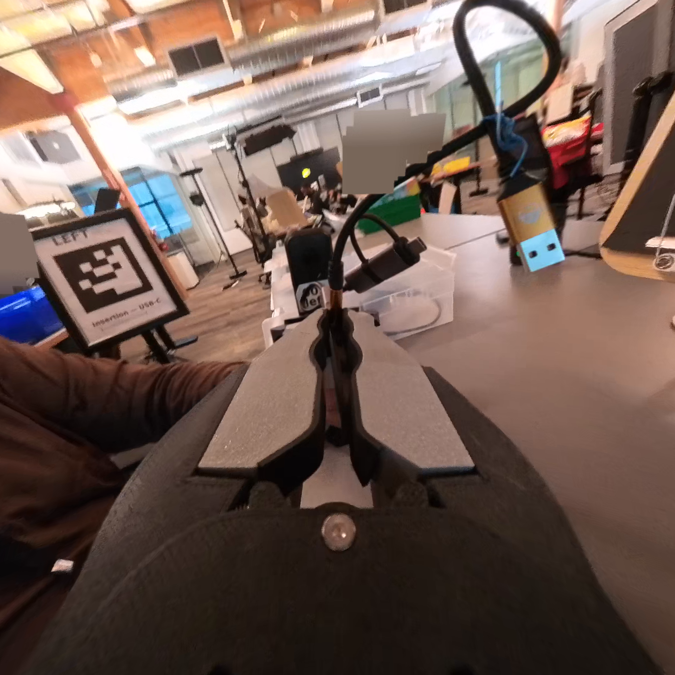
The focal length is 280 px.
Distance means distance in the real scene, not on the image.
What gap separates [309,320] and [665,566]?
237 millimetres

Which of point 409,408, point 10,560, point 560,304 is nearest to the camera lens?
point 409,408

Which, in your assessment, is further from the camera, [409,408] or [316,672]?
[409,408]

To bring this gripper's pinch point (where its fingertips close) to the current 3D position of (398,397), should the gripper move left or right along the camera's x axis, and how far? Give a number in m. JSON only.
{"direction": "right", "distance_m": 0.018}

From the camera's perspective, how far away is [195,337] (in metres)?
2.989

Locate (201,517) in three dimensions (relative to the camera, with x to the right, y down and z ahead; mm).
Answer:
(-26, 35, 55)

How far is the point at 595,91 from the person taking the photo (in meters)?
1.689

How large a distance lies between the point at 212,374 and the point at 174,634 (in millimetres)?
363

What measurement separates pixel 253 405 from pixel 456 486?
5.4cm

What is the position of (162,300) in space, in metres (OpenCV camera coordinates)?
(-0.452, -0.095, 0.733)

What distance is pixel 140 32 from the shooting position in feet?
11.246

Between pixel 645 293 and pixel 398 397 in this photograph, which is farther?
pixel 645 293

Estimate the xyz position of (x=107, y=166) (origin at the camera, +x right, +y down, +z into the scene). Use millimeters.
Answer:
(-3412, -2527, 4192)

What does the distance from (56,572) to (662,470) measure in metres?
0.477

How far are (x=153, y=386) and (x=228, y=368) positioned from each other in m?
0.115

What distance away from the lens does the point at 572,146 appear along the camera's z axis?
6.585 feet

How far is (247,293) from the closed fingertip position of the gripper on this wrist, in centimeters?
434.1

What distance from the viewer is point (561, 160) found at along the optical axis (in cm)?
205.7

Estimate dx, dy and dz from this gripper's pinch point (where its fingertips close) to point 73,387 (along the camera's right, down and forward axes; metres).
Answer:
(-0.333, 0.078, 0.205)

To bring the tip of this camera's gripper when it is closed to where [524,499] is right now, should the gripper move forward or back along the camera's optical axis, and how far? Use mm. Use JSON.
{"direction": "back", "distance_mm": 94}

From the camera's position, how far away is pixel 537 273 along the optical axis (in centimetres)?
50.0

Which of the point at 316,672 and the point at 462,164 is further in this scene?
the point at 462,164

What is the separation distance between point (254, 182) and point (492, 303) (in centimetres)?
160.2

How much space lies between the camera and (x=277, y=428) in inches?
2.87

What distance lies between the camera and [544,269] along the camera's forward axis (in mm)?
505

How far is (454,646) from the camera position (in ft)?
0.126

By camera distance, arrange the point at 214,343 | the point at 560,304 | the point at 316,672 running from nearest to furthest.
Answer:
the point at 316,672, the point at 560,304, the point at 214,343
